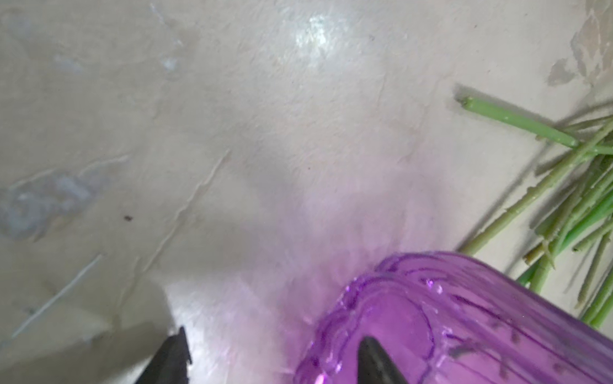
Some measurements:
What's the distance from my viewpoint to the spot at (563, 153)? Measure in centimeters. 24.0
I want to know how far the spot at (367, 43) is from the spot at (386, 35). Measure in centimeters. 1.0
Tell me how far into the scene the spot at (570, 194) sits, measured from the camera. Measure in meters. 0.259
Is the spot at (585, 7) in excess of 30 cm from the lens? no
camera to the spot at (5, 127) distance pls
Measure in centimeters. 6.8
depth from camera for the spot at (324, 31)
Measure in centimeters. 11.0
